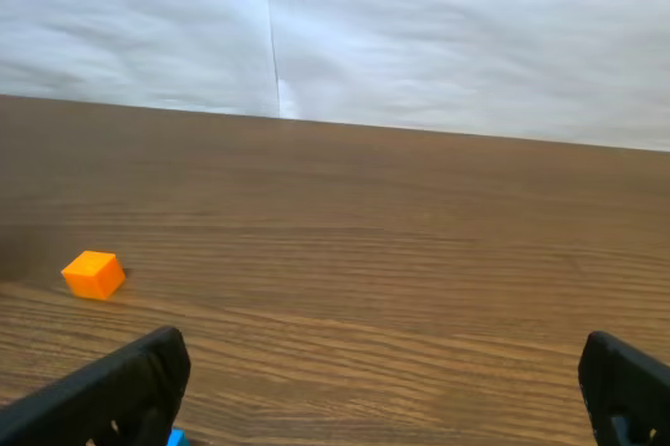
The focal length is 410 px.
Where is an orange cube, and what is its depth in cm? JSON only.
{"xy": [92, 273], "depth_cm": 30.6}
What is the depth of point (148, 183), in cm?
46.3
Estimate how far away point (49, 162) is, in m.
0.49
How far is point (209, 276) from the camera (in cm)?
34.4
